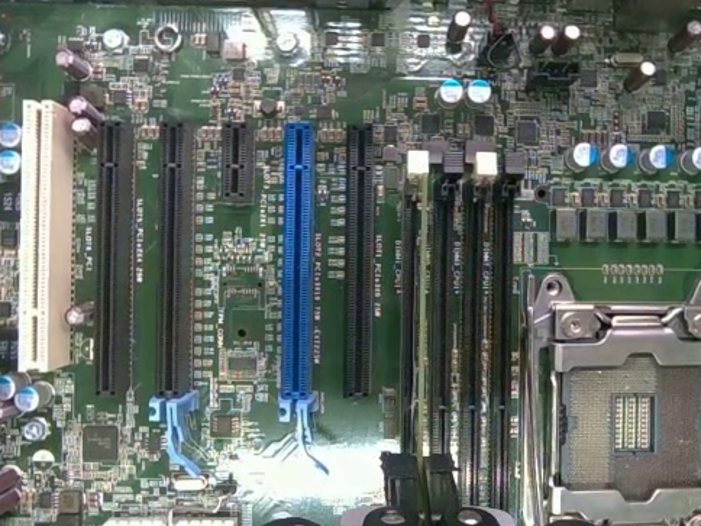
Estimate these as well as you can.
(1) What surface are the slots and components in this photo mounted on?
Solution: They are mounted on a green computer circuit board.
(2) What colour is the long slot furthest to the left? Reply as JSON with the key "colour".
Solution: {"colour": "cream"}
(3) What's the depth of the point at [207, 271] in this frame? Answer in a sentence.
Solution: The depth is 19.8 centimeters.
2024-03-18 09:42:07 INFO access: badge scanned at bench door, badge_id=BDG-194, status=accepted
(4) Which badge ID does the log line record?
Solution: The log line records badge ID BDG-194.
(5) Give an estimate of the distance between the motherboard at [248, 297] and the point at [94, 373]. Tell me briefly.
Solution: Straight line: 5.5 centimeters.
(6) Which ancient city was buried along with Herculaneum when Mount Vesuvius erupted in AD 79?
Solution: Pompeii
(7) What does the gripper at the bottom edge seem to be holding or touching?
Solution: Its black fingers seem to be gripping a thin, upright yellow-green strip that looks like a memory module seen edge-on.
(8) Does the CPU socket at [635, 415] lie beyond 40 centimeters of the camera?
Solution: No
